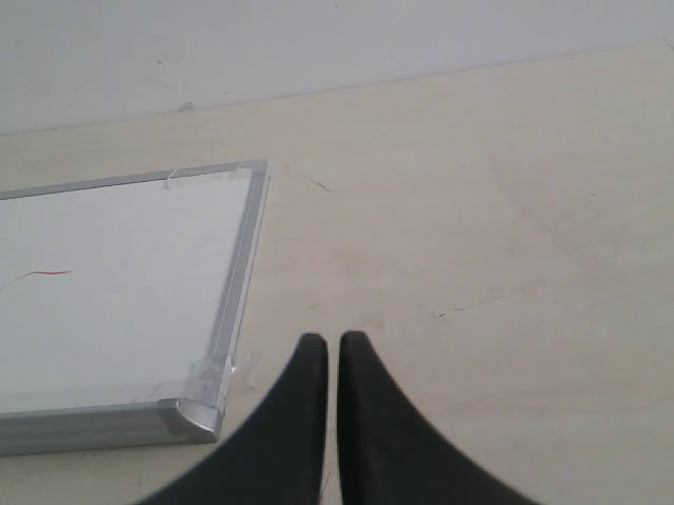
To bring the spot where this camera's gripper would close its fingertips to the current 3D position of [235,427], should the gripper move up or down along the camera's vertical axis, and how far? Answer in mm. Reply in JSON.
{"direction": "down", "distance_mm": 83}

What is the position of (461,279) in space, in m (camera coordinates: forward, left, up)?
(0.363, -0.088, -0.034)

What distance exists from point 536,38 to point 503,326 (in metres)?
0.43

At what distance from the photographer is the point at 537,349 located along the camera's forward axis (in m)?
0.31

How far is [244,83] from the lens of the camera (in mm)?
657

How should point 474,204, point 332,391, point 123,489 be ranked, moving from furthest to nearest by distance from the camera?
1. point 474,204
2. point 123,489
3. point 332,391

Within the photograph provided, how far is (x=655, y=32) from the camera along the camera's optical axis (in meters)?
0.61

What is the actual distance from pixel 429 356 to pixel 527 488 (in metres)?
0.09

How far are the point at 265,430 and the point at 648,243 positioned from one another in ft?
1.20

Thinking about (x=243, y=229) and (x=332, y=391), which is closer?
(x=332, y=391)

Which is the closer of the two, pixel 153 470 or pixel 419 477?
pixel 419 477

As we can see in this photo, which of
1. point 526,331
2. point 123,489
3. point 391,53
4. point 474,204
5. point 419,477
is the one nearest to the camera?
point 419,477

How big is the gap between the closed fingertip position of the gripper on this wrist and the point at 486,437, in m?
0.19

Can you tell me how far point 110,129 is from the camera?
65.9 centimetres

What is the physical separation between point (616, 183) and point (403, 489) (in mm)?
425

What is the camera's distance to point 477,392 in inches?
11.55

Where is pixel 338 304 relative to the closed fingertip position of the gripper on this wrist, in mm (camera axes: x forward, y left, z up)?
(242, -3, -20)

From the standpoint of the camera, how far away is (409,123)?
0.56 m

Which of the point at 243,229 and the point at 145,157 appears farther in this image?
the point at 145,157

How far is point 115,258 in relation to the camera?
0.44 metres

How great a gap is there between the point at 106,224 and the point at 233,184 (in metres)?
0.12

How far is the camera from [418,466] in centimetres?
6.8

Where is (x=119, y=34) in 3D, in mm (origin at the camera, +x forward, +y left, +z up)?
(621, 256, 233)

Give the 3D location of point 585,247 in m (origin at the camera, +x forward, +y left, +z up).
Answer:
(0.370, -0.176, -0.012)

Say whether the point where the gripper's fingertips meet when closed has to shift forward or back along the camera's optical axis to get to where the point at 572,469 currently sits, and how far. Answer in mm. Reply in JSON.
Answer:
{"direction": "forward", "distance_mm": 134}

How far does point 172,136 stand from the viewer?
0.62 metres

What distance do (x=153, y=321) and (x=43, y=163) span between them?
1.124 ft
